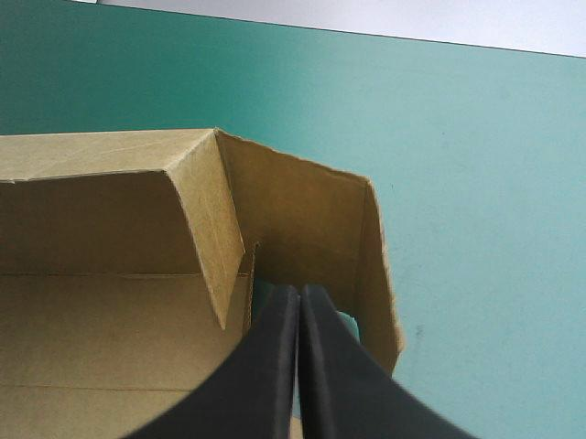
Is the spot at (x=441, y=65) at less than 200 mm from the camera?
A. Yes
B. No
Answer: B
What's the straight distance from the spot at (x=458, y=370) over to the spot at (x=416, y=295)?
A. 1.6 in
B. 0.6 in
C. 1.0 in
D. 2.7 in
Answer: D
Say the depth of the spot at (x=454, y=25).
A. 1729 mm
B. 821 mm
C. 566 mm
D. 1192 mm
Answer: C
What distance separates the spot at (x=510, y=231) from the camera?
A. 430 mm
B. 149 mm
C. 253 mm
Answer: A
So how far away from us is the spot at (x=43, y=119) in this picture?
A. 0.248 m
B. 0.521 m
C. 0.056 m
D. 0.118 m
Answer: B
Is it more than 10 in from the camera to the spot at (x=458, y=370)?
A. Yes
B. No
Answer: A
